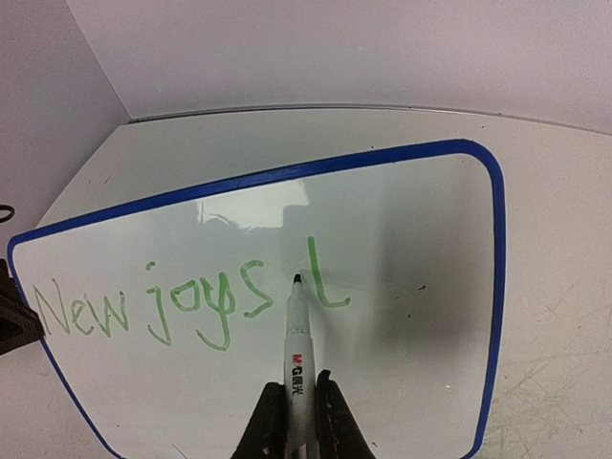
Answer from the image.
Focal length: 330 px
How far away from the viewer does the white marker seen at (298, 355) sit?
Around 9.5 cm
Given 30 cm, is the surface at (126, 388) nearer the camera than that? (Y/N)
Y
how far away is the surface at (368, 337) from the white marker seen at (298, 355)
Around 6.0 cm
